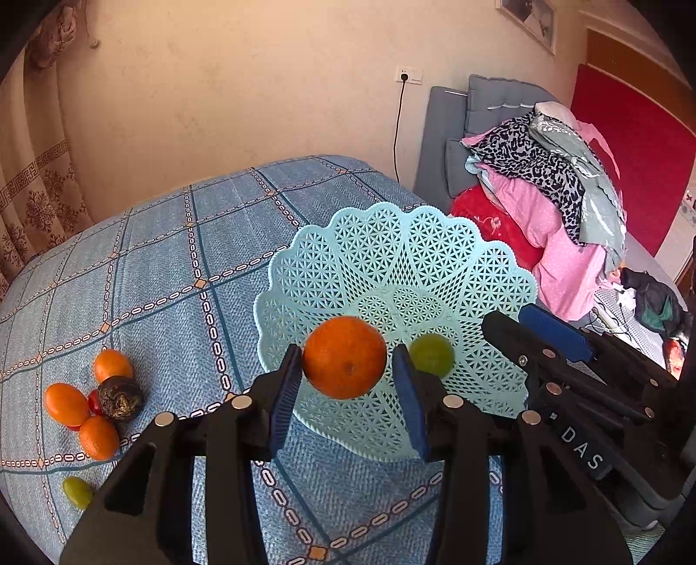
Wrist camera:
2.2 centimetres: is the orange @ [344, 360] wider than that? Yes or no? Yes
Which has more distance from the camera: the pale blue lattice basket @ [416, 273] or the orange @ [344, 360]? The pale blue lattice basket
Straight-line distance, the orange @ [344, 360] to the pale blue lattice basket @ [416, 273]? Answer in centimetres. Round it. Approx. 17 centimetres
